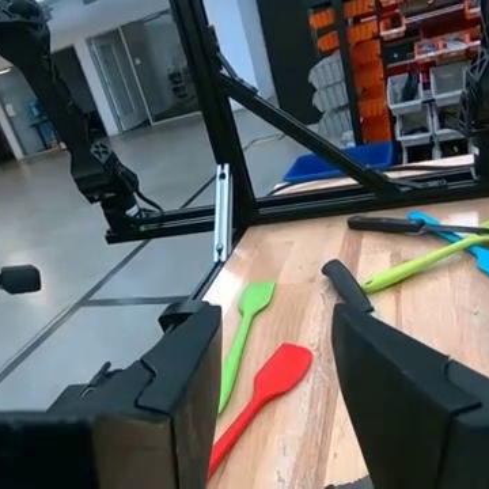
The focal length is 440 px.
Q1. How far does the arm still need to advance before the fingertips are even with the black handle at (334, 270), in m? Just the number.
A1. 0.344

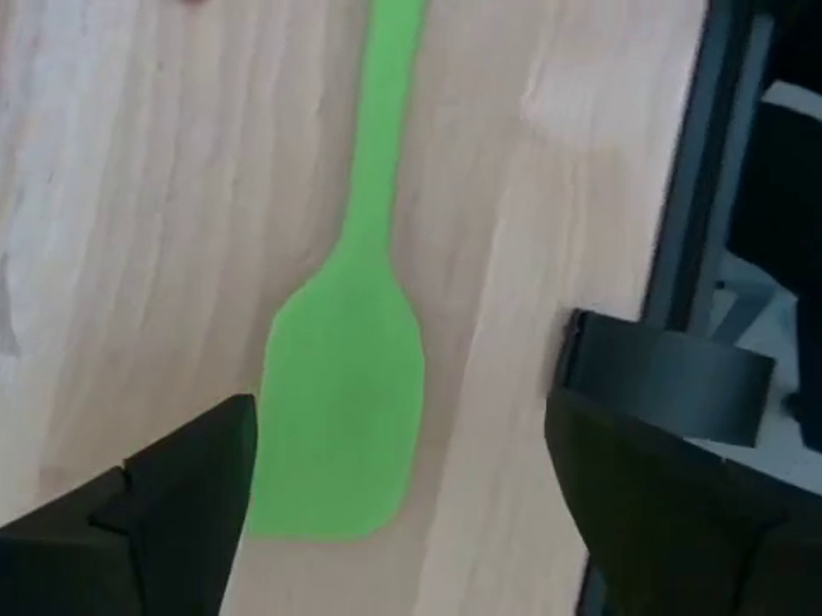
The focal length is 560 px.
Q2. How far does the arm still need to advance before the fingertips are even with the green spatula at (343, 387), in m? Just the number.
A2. 0.009

